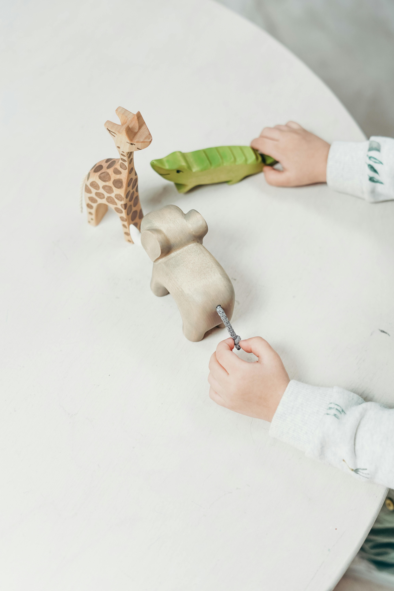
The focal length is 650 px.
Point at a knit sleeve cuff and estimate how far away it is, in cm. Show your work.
Pixel: (300, 413)
Edge pixels: (284, 441), (316, 386)
Span in pixels = √((316 − 284)² + (441 − 386)²) = 64 px
Real span ≈ 5.1 cm
Depth = focal length × real span / span in pixels = 650 × 5.1 / 64 = 51.8 cm
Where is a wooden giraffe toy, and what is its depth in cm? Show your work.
Pixel: (119, 174)
Edge pixels: (126, 239), (129, 111)
Span in pixels = √((129 − 126)² + (239 − 111)²) = 128 px
Real span ≈ 11.0 cm
Depth = focal length × real span / span in pixels = 650 × 11.0 / 128 = 55.9 cm
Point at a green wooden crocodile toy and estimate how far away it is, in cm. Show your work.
Pixel: (211, 166)
Edge pixels: (154, 169), (274, 160)
Span in pixels = √((274 − 154)² + (169 − 160)²) = 120 px
Real span ≈ 11.6 cm
Depth = focal length × real span / span in pixels = 650 × 11.6 / 120 = 62.8 cm
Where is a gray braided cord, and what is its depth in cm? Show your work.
Pixel: (228, 327)
Edge pixels: (217, 305), (240, 348)
Span in pixels = √((240 − 217)² + (348 − 305)²) = 49 px
Real span ≈ 3.9 cm
Depth = focal length × real span / span in pixels = 650 × 3.9 / 49 = 51.7 cm
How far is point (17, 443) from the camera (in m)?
0.521
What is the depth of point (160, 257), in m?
0.531
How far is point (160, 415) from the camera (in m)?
0.533
